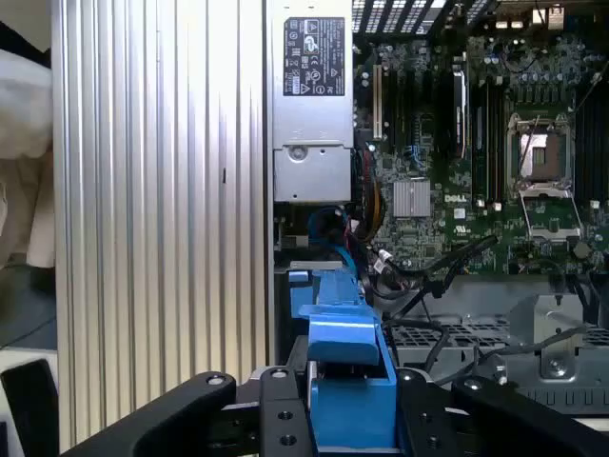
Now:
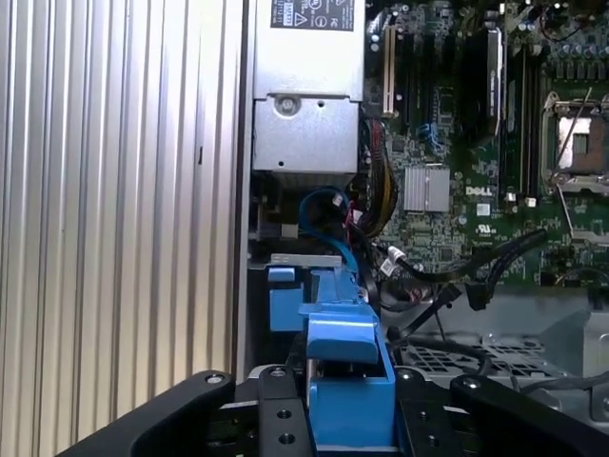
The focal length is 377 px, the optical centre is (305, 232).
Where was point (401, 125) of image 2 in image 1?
[389, 146]
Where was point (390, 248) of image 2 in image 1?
[380, 251]
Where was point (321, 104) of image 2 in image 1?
[322, 151]
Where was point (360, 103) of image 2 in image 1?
[351, 148]
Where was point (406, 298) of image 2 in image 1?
[398, 288]
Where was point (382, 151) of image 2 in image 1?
[372, 175]
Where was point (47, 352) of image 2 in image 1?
[108, 341]
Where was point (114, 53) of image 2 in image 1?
[149, 94]
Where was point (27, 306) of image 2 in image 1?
[89, 304]
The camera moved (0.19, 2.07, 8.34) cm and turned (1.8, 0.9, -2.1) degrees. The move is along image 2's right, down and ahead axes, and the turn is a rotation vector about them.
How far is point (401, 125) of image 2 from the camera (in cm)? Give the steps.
Same point in image 1: (389, 146)
Lens distortion: small
Without the rotation = (389, 146) rotated by (-1.8, -0.9, 2.1) degrees = (385, 162)
Disparity in y = 162 - 125 = 37 px
Pixels from centre = 162 - 232 = -70 px
Depth = (focal length * move down - pixels from centre * move ahead) / disparity = (377 * 2.07 - (-70) * 8.34) / 37 = (780.39 - (-583.8)) / 37 = 1364.19 / 37 = 36.9 cm
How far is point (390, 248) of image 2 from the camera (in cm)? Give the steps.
Same point in image 1: (380, 251)
Lens distortion: small
Without the rotation = (380, 251) rotated by (-1.8, -0.9, 2.1) degrees = (373, 265)
Disparity in x = 373 - 390 = -17 px
Pixels from centre = 373 - 305 = 68 px
Depth = (focal length * move right - pixels from centre * move ahead) / disparity = (377 * 0.19 - 68 * 8.34) / (-17) = (71.63 - 567.12) / (-17) = -495.49 / (-17) = 29.1 cm
